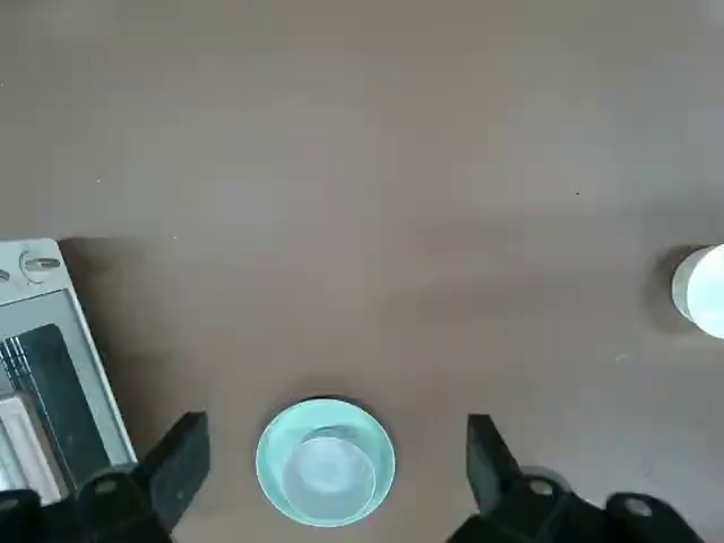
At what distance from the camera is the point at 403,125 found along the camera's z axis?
54.0cm

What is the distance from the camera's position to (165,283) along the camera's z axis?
571 mm

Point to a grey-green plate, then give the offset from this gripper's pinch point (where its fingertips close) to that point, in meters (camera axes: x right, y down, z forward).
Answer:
[296, 425], offset (-0.082, 0.148, 0.432)

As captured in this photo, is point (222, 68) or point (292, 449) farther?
point (292, 449)

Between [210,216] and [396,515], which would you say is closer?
[210,216]

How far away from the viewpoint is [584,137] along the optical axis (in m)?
0.538

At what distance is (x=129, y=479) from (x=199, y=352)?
513 mm

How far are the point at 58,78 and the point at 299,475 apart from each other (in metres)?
0.594

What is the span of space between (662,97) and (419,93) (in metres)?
0.297

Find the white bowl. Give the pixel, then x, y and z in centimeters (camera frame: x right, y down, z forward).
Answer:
[704,291], at (41.7, 1.7, 53.3)

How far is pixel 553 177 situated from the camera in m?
0.546

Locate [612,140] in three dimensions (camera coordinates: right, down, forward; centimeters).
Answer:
(30.8, -17.0, 53.9)

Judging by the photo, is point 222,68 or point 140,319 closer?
point 222,68

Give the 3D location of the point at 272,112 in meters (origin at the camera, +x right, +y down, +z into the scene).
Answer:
(-0.114, -0.204, 0.541)

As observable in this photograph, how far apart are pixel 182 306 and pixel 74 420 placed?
17.6 cm

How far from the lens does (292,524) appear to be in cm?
61.7

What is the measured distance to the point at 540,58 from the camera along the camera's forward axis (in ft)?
1.727

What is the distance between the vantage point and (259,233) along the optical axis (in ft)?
1.840

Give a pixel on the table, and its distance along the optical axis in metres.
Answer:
(362, 148), 0.544 metres

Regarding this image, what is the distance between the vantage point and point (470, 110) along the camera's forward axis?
1.758 feet
